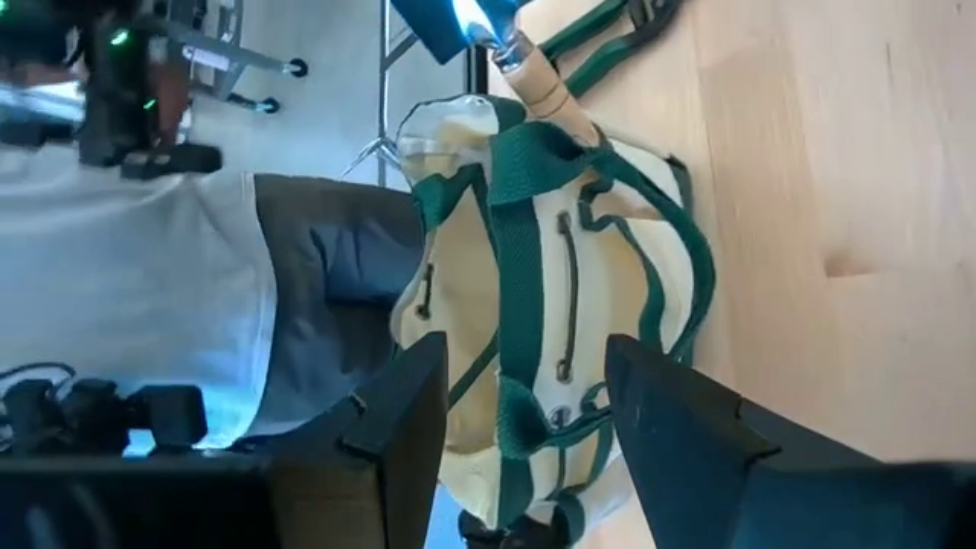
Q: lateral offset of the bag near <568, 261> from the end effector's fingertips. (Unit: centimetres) Right by 2.2 cm.
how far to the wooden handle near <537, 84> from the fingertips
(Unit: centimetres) 11.7 cm.
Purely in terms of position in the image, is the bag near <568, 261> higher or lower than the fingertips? Higher.
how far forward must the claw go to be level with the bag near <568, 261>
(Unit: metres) 0.087 m.
